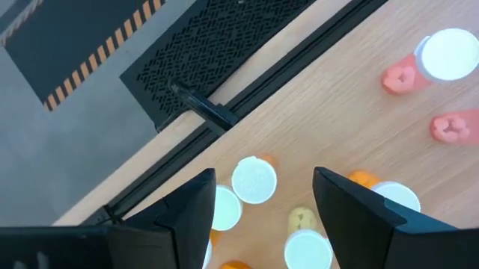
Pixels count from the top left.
Suppose the pink bottle at (443, 60) is centered in the frame; which way should the camera turn to center the white cap at (253, 178) instead, left or right? left
From the camera's view, can you rule out the pink bottle at (443, 60) being to the right of the white cap at (253, 178)? no
